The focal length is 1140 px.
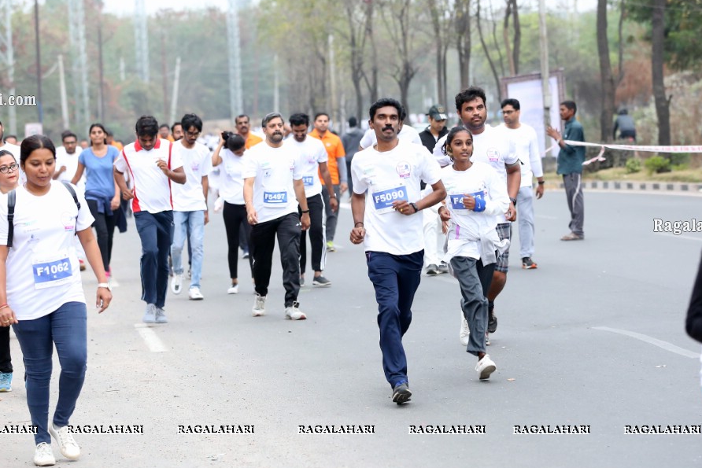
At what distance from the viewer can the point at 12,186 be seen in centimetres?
733

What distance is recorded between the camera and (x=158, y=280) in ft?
36.6

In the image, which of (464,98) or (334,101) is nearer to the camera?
(464,98)

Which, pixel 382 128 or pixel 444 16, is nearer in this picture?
pixel 382 128

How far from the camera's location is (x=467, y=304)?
7.85 m

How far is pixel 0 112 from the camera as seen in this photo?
237ft

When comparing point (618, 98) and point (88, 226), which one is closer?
point (88, 226)

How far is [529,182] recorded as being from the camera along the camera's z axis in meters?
13.5

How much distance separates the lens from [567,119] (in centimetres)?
1602

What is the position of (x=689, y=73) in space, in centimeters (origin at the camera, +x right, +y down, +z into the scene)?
(1564, -741, 5204)

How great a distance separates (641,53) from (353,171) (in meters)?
55.5

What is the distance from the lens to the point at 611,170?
1294 inches

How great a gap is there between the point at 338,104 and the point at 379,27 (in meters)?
6.35

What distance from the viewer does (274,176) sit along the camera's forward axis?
1116 cm

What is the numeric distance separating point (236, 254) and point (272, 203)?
232 cm

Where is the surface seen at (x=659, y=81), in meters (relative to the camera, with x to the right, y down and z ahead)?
(9.06, -4.48, 33.11)

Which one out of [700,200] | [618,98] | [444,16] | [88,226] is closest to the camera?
[88,226]

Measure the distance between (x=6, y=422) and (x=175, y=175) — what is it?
456 cm

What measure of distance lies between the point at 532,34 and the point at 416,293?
225ft

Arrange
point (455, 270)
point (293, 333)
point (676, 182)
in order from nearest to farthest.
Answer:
1. point (455, 270)
2. point (293, 333)
3. point (676, 182)

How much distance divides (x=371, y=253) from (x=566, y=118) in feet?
29.4

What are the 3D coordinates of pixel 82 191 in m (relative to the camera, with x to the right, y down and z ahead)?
(-3.51, -0.56, 14.98)

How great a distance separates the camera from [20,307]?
245 inches
